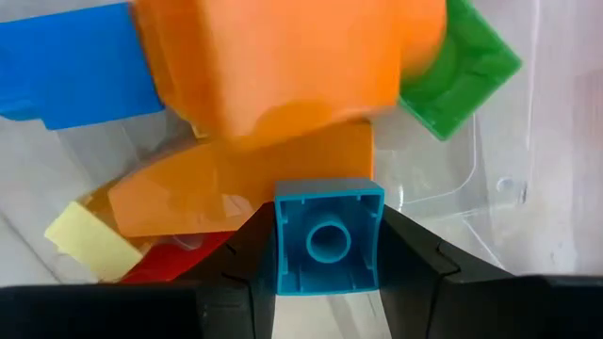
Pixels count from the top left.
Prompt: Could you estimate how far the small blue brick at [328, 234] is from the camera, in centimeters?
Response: 9.5 cm

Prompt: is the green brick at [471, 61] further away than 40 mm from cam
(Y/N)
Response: Y

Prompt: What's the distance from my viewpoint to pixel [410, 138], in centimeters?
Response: 14.0 cm

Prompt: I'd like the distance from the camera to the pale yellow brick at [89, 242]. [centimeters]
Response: 11.3 cm

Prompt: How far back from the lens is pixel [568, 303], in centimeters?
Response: 3.6 cm

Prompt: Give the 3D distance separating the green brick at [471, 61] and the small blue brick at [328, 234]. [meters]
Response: 0.067 m

